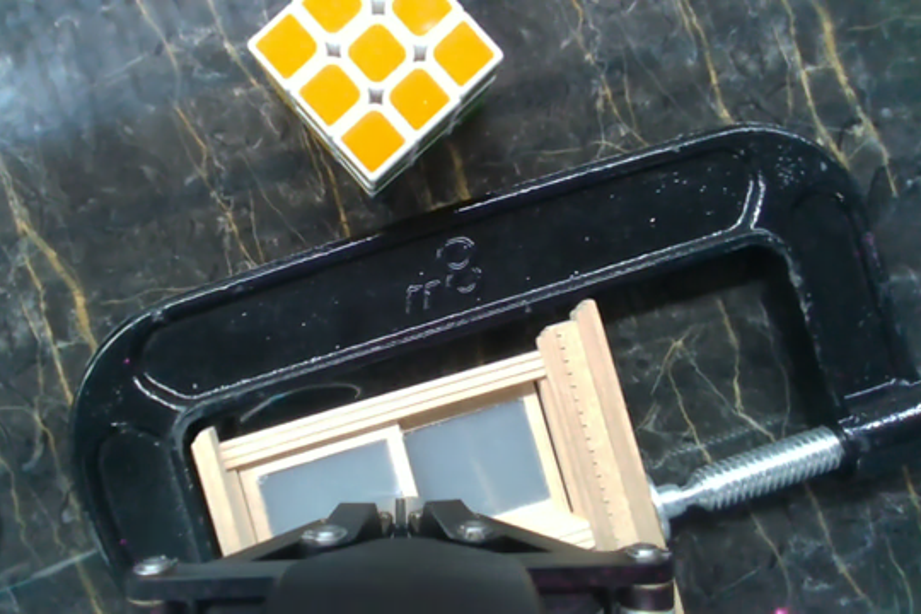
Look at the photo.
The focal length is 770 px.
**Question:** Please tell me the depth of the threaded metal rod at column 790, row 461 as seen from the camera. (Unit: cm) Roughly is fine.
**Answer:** 26 centimeters

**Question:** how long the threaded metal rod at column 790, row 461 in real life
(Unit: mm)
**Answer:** 65 millimeters

